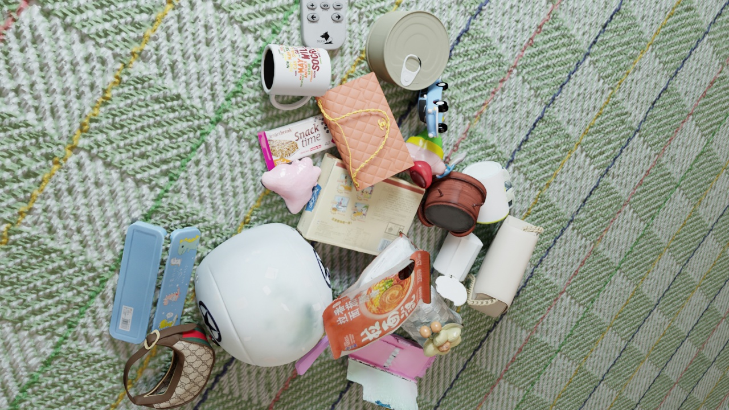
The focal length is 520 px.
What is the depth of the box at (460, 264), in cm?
108.1
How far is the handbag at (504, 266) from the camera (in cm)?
109.9
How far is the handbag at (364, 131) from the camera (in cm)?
88.5
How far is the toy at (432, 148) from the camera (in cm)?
97.3
